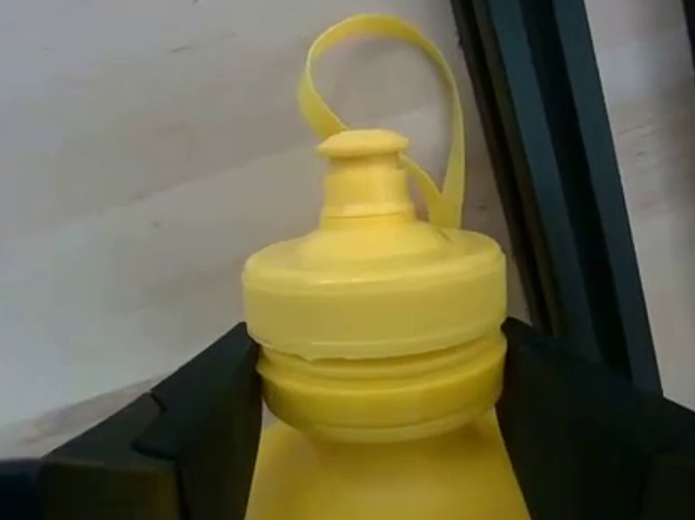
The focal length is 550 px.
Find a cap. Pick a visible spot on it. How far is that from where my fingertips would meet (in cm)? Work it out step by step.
Where the fingertips would meet: pixel (388, 350), depth ≈ 10.9 cm
Cap: pixel (373, 304), depth ≈ 7.8 cm
Ahead = object depth - fingertip depth = 7.8 - 10.9 = -3.1 cm
Right of the fingertips ≈ -0.5 cm
Down from the fingertips ≈ -1.2 cm
Distance = √(ahead² + right² + down²) = √((-3.1)² + (-0.5)² + (-1.2)²) = 3.4 cm
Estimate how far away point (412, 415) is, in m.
0.081
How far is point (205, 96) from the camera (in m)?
0.127
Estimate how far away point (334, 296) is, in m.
0.079
